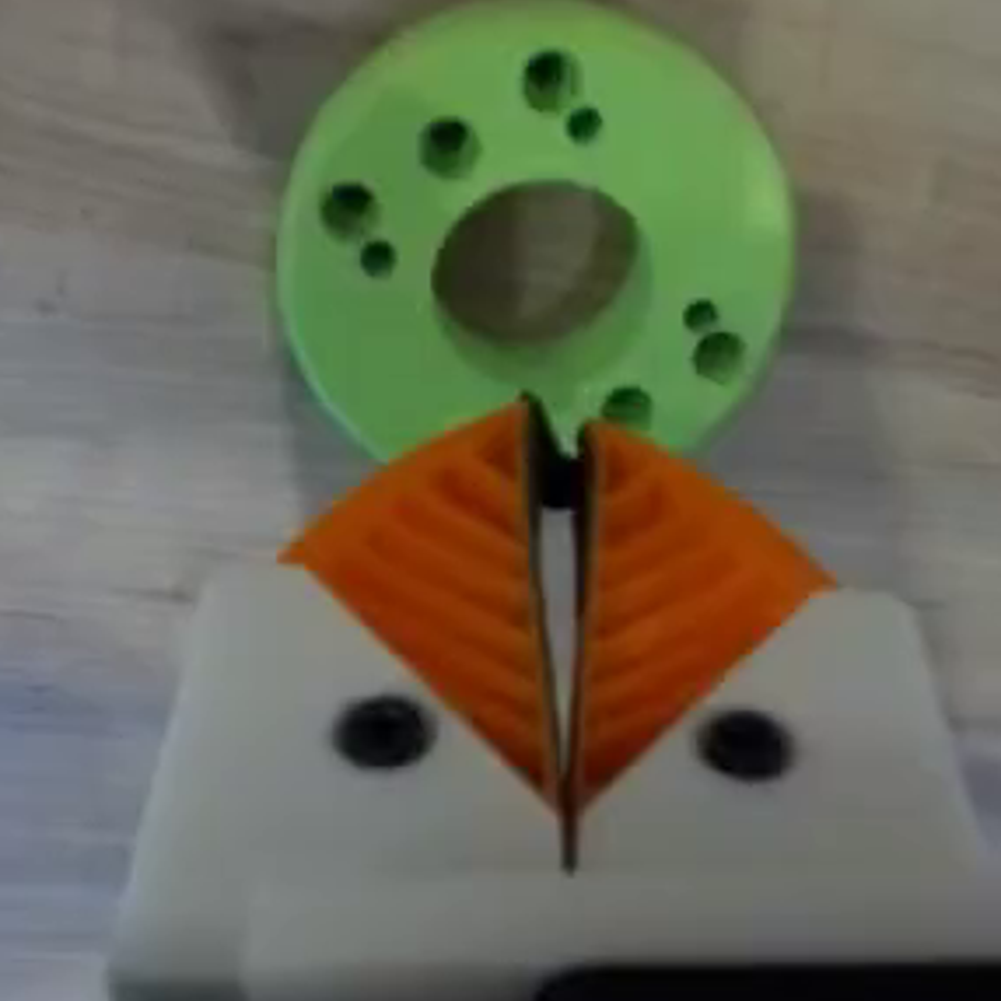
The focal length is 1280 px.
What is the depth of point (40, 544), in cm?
25.3
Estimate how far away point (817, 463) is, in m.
0.268
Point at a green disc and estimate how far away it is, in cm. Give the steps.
Position in the image: (533, 89)
Endpoints: (280, 231), (791, 219)
Span in the image = √((791 − 280)² + (231 − 219)²) = 511 px
Physical span ≈ 8.6 cm
Distance = focal length × physical span ÷ span in the image = 1280 × 8.6 ÷ 511 = 21.5 cm
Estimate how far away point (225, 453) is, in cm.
24.9
